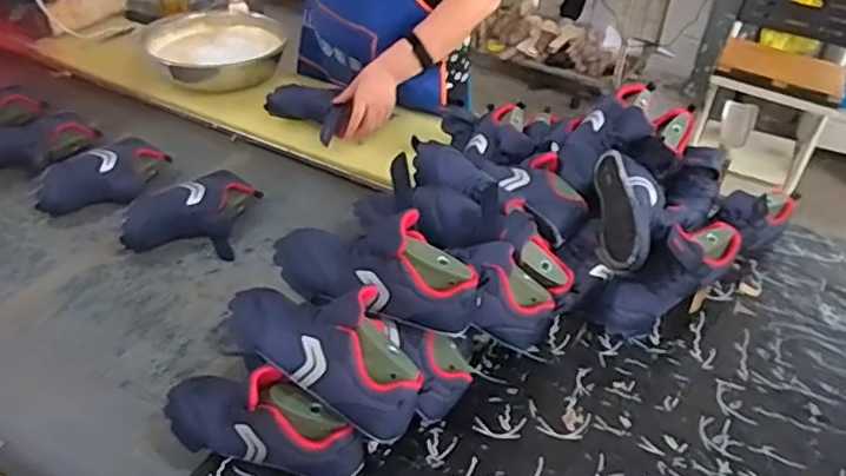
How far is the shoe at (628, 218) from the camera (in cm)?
97.3
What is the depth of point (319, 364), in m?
0.685
